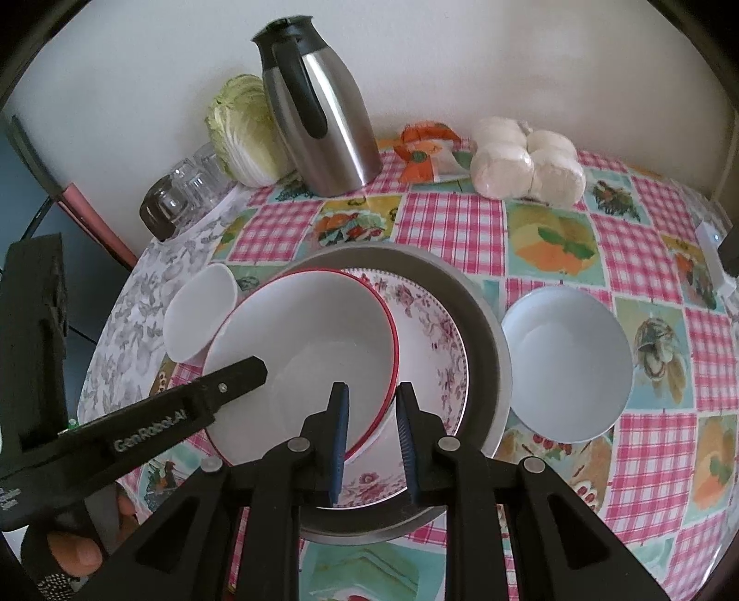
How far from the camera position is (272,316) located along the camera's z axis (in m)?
0.158

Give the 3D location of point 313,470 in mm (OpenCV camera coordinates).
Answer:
(-15, 42, 69)

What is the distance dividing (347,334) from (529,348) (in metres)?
0.138

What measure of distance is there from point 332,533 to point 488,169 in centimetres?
36.2

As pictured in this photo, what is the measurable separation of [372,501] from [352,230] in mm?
292

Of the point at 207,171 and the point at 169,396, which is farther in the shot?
the point at 207,171

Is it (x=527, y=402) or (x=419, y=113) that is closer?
(x=527, y=402)

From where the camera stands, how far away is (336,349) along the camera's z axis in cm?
17.3

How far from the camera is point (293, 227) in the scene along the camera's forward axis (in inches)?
14.67

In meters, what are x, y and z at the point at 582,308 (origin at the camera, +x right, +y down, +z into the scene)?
(0.166, -0.007, 0.174)

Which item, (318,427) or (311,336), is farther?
(311,336)

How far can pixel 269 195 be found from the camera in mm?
448

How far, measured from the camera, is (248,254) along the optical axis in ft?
1.229

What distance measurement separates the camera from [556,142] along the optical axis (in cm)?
24.0

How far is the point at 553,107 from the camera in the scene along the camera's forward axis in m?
0.303

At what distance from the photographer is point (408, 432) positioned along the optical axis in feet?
0.285

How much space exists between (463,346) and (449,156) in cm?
27.2

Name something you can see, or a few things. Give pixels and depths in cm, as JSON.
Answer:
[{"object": "round white bowl", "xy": [566, 361], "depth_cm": 17.8}, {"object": "steel thermos jug", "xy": [319, 130], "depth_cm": 25.9}, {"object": "orange packet", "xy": [425, 153], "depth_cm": 31.8}, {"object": "floral plate", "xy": [430, 342], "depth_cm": 20.6}, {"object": "cabbage", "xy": [245, 130], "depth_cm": 33.0}, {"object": "squarish white bowl", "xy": [199, 319], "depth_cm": 31.2}]
